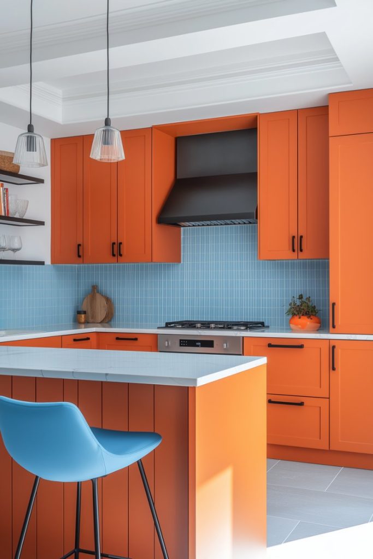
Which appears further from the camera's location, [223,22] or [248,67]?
[248,67]

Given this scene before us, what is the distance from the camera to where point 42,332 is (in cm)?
434

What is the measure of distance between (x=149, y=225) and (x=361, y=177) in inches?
68.7

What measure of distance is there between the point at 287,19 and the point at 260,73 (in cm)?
118

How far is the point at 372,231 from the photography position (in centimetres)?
396

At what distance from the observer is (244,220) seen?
4730mm

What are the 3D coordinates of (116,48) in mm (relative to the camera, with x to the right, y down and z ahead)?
(-391, -1283, 3311)

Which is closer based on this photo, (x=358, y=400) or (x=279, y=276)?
(x=358, y=400)

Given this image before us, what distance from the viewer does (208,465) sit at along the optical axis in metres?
2.10

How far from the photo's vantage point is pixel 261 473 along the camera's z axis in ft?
8.43

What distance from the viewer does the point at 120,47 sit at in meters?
3.30

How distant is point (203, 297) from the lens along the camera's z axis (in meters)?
5.20

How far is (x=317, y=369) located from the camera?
4.11 m

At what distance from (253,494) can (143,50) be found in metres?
2.40

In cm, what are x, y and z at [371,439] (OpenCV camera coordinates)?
(122, 105, 394)

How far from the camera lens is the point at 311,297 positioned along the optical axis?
473 cm

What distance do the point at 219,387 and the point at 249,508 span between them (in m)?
0.63

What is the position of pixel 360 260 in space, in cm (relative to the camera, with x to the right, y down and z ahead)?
(116, -13, 400)

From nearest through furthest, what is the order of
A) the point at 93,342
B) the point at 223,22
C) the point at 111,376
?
the point at 111,376 → the point at 223,22 → the point at 93,342

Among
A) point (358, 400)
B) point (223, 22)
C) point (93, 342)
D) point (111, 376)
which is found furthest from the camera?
point (93, 342)

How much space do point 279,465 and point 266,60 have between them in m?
2.77

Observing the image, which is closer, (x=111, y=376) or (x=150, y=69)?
(x=111, y=376)

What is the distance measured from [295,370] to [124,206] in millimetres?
1972
